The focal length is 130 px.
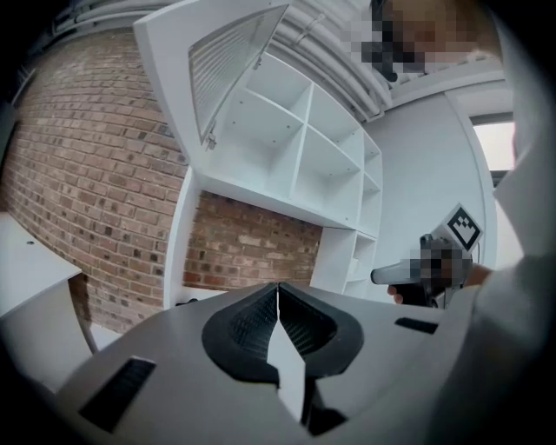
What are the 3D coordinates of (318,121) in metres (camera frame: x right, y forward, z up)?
(0.257, 0.693, 0.622)

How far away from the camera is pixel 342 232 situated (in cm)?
66.0

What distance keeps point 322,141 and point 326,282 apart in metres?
0.718

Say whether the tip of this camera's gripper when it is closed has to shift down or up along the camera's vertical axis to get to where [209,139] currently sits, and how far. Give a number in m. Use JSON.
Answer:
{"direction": "up", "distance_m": 0.263}

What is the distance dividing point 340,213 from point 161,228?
0.898 meters

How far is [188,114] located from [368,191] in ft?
3.398

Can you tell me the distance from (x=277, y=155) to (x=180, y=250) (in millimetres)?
547

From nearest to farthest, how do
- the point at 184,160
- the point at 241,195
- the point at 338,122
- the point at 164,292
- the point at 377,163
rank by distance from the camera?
the point at 164,292, the point at 241,195, the point at 184,160, the point at 338,122, the point at 377,163

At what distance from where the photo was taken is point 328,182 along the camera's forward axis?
31.29 inches

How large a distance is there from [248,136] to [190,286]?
0.785 meters

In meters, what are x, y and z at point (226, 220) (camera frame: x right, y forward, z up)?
(-0.248, 0.610, -0.003)

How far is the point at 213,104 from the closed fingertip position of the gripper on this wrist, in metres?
0.338

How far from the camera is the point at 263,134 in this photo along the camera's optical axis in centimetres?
53.6

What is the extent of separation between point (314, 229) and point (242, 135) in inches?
28.19

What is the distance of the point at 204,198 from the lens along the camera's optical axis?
0.555 metres

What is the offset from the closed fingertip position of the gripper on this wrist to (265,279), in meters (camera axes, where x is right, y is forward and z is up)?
(-0.079, 0.616, -0.296)

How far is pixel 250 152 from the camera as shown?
1.886 ft

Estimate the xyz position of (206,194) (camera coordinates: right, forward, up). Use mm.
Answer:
(-329, 558, 118)

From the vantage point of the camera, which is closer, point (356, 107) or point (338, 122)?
point (338, 122)

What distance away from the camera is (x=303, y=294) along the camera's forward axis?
83 millimetres

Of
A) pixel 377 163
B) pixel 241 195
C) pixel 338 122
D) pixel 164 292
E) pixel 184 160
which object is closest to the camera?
pixel 164 292

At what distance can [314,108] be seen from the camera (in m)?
0.604

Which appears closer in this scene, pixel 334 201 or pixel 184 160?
pixel 184 160

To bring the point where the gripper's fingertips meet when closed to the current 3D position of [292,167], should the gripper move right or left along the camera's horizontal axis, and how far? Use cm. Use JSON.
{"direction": "right", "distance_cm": 4.4}

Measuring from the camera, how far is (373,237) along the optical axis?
71.0cm

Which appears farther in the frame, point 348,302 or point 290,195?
point 290,195

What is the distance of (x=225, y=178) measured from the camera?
12.50 inches
